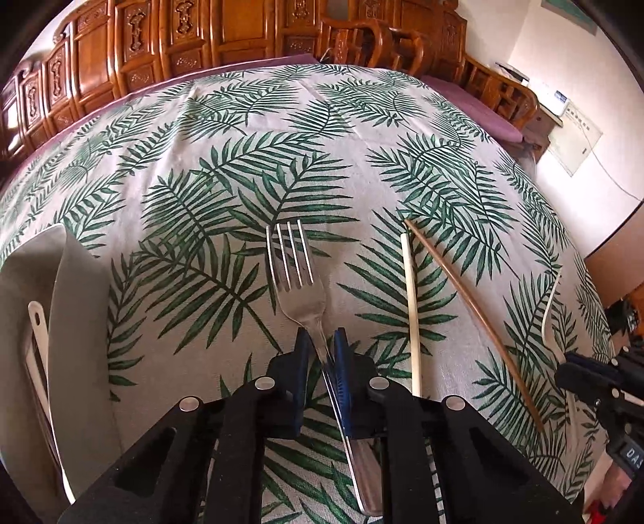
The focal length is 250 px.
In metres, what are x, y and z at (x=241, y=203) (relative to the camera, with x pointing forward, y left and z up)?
(0.172, 0.059, 0.053)

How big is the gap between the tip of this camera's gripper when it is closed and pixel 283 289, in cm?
3.6

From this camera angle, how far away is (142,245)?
145 millimetres

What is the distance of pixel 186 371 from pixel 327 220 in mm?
132

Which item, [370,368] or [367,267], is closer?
[370,368]

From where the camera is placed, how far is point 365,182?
0.196m

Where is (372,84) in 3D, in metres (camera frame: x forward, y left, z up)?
(0.347, -0.092, 0.346)

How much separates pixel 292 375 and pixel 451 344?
105 mm

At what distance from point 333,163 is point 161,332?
0.187 metres

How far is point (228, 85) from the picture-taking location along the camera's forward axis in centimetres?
29.7

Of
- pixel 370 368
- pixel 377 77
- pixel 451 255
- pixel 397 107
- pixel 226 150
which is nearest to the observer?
pixel 370 368

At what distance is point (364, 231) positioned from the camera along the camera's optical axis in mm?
171

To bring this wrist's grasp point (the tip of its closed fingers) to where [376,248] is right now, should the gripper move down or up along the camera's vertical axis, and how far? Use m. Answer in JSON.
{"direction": "up", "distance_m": 0.053}

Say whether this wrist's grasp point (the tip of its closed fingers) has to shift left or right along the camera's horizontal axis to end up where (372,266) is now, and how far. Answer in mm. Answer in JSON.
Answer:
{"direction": "right", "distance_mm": 33}

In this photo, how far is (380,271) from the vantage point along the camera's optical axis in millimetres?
156

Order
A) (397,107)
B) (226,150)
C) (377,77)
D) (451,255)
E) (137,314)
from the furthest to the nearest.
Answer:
(377,77) → (397,107) → (226,150) → (451,255) → (137,314)

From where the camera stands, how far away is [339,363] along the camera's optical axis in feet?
0.312

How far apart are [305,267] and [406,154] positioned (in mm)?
174

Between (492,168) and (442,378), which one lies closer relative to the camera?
(442,378)

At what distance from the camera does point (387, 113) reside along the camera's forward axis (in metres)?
0.276

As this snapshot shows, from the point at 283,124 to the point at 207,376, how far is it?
24.9cm

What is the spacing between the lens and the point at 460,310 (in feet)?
0.489

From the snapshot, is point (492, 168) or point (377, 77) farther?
point (377, 77)

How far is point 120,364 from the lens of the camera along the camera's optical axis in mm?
106

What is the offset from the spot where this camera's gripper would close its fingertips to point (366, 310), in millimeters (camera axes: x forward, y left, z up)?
(12, -26, 13)

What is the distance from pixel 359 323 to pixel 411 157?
7.40 inches

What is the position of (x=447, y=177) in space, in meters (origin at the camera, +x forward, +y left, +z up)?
(0.221, -0.132, 0.102)
